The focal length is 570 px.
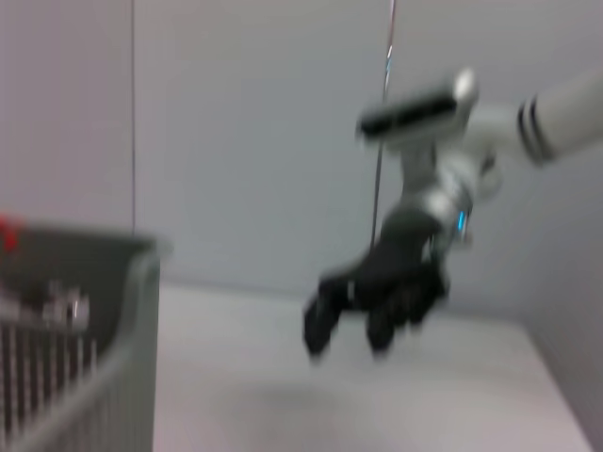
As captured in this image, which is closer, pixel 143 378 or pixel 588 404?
pixel 143 378

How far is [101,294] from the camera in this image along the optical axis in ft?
1.197

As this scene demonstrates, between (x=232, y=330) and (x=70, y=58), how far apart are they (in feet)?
1.583

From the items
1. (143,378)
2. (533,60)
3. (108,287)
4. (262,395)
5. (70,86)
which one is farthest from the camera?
(70,86)

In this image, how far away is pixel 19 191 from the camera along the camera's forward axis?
937 millimetres

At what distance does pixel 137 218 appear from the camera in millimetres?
931

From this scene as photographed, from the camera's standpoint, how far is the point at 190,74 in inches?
34.30

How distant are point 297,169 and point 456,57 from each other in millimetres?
270

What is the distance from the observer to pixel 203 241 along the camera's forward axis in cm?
91.5

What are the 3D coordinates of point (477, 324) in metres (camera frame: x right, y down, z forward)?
(0.262, 0.136, 0.834)

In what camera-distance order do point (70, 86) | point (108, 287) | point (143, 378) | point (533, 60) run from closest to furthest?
point (143, 378) < point (108, 287) < point (533, 60) < point (70, 86)

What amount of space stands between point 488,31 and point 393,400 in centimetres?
50.1

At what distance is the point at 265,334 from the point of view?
2.472 ft

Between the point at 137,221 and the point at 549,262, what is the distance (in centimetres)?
63.0

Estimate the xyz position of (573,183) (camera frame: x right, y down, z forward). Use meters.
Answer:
(0.381, -0.065, 0.796)

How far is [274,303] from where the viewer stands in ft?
2.874

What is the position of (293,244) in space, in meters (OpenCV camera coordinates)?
(-0.004, 0.022, 0.883)

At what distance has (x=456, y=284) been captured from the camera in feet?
2.799

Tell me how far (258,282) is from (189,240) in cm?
13.0

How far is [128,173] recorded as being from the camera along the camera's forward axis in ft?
2.940

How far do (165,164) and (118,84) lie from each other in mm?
136

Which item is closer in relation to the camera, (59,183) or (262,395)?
(262,395)
